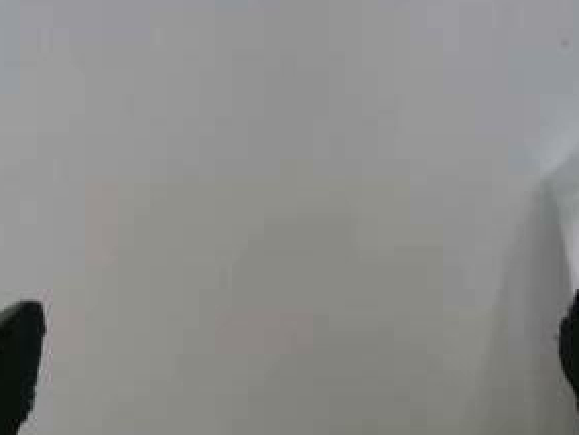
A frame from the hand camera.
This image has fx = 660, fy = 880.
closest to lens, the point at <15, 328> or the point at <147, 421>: point at <15, 328>
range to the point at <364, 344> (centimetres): 38.5
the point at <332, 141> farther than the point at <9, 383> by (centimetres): 26.8
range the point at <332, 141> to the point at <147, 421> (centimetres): 15.9
